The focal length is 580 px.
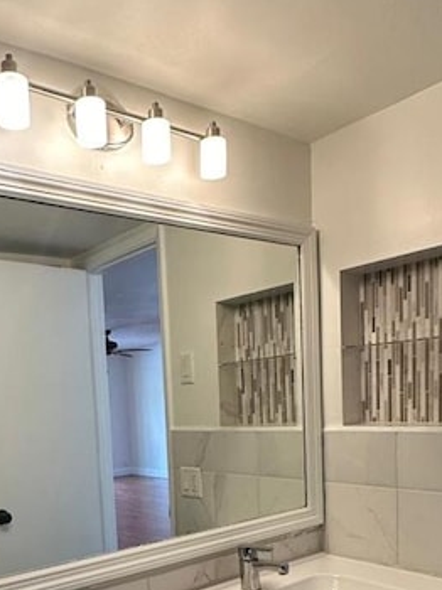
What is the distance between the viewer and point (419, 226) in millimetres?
1678

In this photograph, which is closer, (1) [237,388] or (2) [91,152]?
(2) [91,152]

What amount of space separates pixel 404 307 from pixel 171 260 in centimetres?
67

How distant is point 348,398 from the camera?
5.89 ft

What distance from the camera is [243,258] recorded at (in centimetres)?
178

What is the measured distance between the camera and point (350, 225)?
1823 millimetres

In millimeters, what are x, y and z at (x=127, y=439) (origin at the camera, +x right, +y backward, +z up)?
(-246, -1461, -381)

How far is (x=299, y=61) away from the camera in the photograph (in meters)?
1.53

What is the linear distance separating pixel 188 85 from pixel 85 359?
688 mm

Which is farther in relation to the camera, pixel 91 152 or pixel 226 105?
pixel 226 105

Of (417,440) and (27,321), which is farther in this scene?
(417,440)

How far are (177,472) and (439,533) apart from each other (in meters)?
0.70

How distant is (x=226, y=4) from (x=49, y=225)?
0.54 m

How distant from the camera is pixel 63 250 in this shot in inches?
55.6

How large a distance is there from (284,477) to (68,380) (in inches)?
28.9

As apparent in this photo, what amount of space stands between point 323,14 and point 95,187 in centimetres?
55

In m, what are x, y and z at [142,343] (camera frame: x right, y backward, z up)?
(-0.22, -1.57, -0.14)

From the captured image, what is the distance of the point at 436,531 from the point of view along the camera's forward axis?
1497 millimetres

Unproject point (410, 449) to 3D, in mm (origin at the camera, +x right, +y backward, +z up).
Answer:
(502, -1591, -429)

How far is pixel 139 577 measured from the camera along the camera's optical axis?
48.6 inches

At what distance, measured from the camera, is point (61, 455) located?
1318 mm
